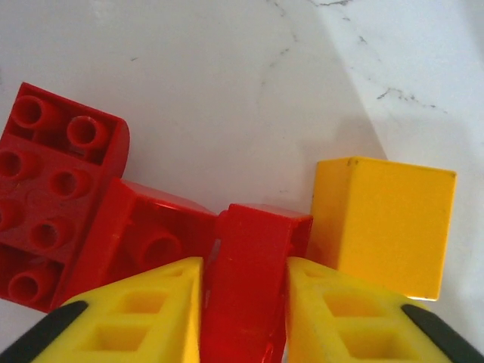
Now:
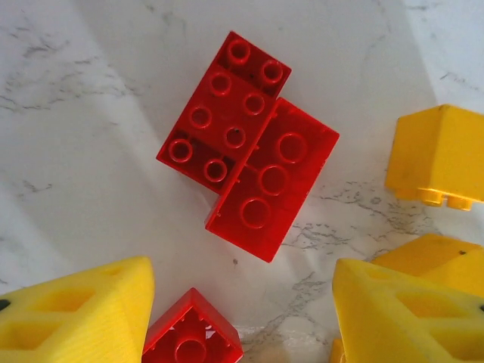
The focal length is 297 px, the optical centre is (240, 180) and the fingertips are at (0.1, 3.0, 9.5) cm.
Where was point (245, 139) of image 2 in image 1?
[59, 237]
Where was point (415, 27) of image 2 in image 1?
[333, 31]
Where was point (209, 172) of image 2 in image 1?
[19, 288]
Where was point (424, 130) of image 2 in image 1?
[335, 191]
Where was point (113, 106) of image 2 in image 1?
out of view
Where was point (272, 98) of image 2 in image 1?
[100, 168]
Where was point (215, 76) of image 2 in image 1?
[3, 154]
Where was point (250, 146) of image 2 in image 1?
[69, 247]
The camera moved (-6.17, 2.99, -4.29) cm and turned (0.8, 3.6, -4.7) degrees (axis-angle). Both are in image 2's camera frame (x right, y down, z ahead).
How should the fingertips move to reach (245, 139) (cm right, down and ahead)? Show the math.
Same point in image 1: (59, 237)
Lens distortion: small
Without the rotation = (59, 237) rotated by (-0.8, -3.6, 4.7) degrees = (27, 227)
Shift in x = 27 - 245 = -218 px
Pixels from centre = 27 - 240 = -213 px
Depth = (focal length * move right - pixels from centre * move ahead) / shift = (297 * (-6.17) - (-213) * (-4.29)) / (-218) = (-1832.49 - 913.77) / (-218) = -2746.26 / (-218) = 12.6 cm
Right of the camera = (x - centre x) * depth / focal length = (245 - 240) * 12.6 / 297 = 0.2 cm
Down from the camera = (y - centre y) * depth / focal length = (139 - 180) * 12.6 / 297 = -1.7 cm
Offset = (right, down, depth) - fingertips = (0.2, -1.7, 12.6) - (0.1, 3.0, 9.5) = (0.1, -4.7, 3.1) cm
Between the fingers? no
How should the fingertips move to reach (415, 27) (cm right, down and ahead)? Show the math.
Same point in image 1: (333, 31)
Lens distortion: small
Without the rotation = (333, 31) rotated by (-0.8, -3.6, 4.7) degrees = (324, 46)
Shift in x = 324 - 415 = -91 px
Pixels from centre = 324 - 240 = 84 px
Depth = (focal length * move right - pixels from centre * move ahead) / shift = (297 * (-6.17) - 84 * (-4.29)) / (-91) = (-1832.49 - (-360.36)) / (-91) = -1472.13 / (-91) = 16.2 cm
Right of the camera ≈ 9.7 cm
Down from the camera ≈ -8.4 cm
Offset = (right, down, depth) - fingertips = (9.7, -8.4, 16.2) - (0.1, 3.0, 9.5) = (9.6, -11.4, 6.7) cm
Between the fingers? no
